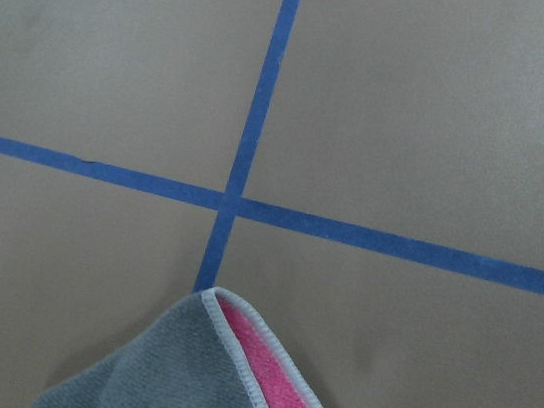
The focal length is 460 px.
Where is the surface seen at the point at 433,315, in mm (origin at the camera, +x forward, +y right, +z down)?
(202, 72, 49)

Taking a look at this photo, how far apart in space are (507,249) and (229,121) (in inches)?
5.98

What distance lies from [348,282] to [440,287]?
0.04 meters

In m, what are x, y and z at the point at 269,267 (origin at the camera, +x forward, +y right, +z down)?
(0.227, -0.001, 0.031)

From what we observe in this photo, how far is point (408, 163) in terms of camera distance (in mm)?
221

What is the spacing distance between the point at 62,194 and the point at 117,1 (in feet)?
0.42

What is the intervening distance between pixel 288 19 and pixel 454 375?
0.656 feet

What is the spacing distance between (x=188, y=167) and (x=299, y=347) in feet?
0.36

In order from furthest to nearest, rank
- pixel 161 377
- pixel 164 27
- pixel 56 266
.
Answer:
pixel 164 27 → pixel 56 266 → pixel 161 377

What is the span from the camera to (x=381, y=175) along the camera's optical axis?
223 mm

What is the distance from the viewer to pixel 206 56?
266 mm

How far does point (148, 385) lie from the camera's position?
202mm

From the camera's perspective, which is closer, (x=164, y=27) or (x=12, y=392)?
(x=12, y=392)

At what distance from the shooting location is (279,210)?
23.2cm

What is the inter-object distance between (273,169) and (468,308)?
113 millimetres

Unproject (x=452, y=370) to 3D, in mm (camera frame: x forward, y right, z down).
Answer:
(195, 77, 71)

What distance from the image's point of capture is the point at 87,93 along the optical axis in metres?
0.28

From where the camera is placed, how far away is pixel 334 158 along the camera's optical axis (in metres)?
0.23

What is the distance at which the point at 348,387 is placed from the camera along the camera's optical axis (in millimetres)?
205

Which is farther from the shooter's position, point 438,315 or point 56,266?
point 56,266

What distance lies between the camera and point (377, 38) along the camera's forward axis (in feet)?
0.79

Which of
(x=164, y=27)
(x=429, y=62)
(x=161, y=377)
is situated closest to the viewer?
(x=161, y=377)

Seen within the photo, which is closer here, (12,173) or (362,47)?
(362,47)
